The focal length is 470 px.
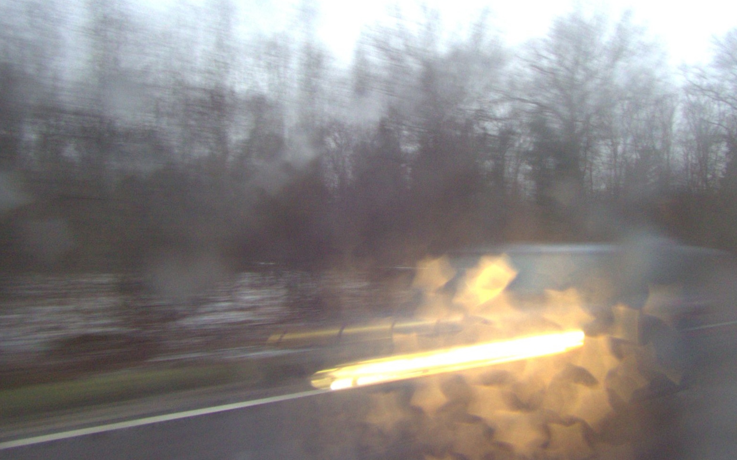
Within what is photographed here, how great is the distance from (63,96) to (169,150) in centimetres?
195

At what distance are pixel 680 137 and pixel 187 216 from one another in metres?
22.5

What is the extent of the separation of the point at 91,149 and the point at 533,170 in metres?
16.3

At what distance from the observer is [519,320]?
13.9ft

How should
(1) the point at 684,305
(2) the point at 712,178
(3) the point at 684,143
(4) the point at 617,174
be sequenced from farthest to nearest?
1. (2) the point at 712,178
2. (3) the point at 684,143
3. (4) the point at 617,174
4. (1) the point at 684,305

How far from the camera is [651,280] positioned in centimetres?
502

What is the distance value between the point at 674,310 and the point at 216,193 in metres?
8.96

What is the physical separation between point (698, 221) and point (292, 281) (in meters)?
18.7

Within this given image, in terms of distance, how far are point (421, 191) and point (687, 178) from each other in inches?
799

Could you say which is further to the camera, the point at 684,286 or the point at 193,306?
the point at 193,306

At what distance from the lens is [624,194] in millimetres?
17411

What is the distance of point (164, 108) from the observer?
998 centimetres

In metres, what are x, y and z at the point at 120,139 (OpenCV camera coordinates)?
(-4.65, -1.62, 8.87)

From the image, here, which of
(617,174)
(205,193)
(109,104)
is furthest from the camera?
(617,174)

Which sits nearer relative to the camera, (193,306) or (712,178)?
(193,306)

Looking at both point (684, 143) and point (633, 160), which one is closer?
point (633, 160)

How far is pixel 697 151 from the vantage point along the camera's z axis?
25.6 meters

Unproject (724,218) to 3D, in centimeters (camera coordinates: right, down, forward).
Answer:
(1600, -50, 2063)

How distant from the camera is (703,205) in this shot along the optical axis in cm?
2140

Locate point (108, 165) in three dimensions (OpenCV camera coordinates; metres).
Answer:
(-5.64, -1.35, 10.26)

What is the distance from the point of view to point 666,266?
4325 millimetres

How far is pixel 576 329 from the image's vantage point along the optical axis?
385 centimetres

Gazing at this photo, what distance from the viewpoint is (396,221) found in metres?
13.8
